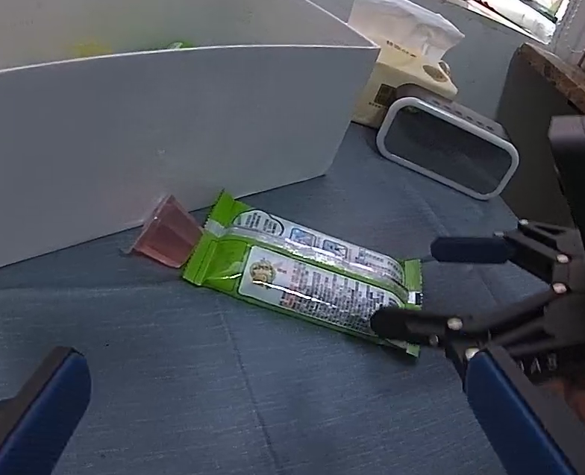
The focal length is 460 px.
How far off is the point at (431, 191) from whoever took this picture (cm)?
About 42.1 cm.
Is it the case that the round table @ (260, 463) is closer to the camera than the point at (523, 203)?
yes
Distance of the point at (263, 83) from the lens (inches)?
I'd estimate 10.1 in.
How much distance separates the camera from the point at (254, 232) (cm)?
The camera is 28.1 cm from the point at (254, 232).
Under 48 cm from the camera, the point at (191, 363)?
yes
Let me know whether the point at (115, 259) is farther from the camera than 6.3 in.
yes
